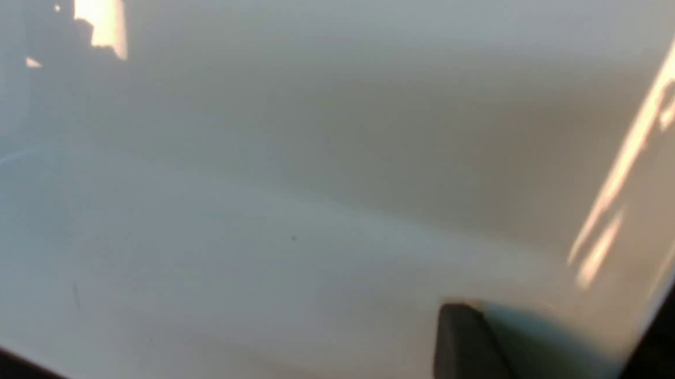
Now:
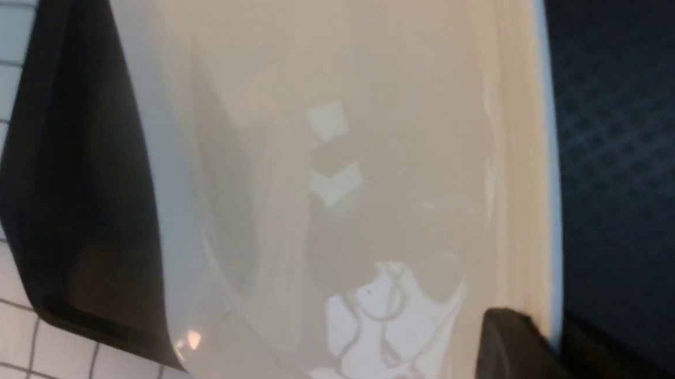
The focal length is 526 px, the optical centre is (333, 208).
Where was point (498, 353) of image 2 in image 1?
on the gripper
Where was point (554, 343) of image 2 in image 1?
on the gripper
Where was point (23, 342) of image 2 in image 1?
out of view
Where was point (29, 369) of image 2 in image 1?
out of view
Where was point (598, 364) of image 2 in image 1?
on the gripper
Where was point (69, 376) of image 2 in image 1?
out of view
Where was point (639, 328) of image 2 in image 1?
out of view
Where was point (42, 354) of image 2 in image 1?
out of view
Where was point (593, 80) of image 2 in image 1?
out of view
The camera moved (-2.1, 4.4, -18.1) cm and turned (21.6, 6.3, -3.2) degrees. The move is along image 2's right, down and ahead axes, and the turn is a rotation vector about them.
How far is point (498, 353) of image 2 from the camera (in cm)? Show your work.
Same point in image 1: it moves with the camera, so can't triangulate
Depth ~ 9.4 cm
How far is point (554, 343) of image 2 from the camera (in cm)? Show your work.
Same point in image 1: it moves with the camera, so can't triangulate
Depth ~ 9.7 cm
